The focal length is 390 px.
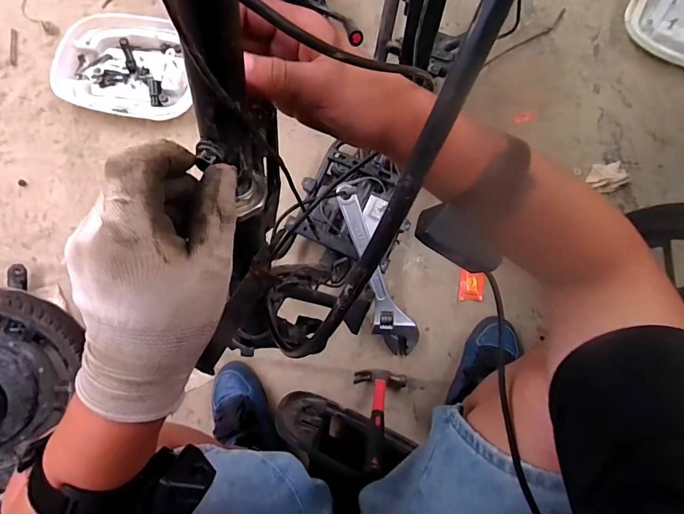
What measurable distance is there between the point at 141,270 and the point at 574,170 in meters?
1.103

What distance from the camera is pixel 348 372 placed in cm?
84.1

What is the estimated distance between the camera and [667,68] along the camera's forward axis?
3.804 ft

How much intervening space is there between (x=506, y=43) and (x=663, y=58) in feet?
1.697

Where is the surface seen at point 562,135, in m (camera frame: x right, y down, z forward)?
(0.589, -0.324, 1.037)

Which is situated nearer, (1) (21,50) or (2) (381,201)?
(2) (381,201)

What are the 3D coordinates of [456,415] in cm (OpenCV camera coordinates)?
(12.4, 17.1, 41.8)

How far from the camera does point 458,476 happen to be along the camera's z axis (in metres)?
0.384

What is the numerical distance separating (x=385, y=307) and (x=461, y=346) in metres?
0.195

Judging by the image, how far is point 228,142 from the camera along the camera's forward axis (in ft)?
0.738

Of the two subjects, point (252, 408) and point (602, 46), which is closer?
point (252, 408)

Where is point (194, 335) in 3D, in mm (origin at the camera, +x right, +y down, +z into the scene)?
(-83, 44, 218)

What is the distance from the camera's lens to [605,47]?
3.643ft

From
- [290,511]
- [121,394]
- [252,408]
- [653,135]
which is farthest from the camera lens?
[653,135]

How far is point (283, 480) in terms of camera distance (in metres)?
0.461

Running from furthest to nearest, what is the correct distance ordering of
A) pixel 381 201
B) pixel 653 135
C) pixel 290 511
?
pixel 653 135
pixel 381 201
pixel 290 511

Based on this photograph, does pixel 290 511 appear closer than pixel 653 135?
Yes

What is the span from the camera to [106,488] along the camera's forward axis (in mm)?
239

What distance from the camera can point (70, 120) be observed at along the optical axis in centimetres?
103.3

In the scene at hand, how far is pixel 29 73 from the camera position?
3.548 feet

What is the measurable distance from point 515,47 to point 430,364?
35.54 inches

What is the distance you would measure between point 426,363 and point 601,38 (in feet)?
3.478

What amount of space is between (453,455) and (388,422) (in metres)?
0.441
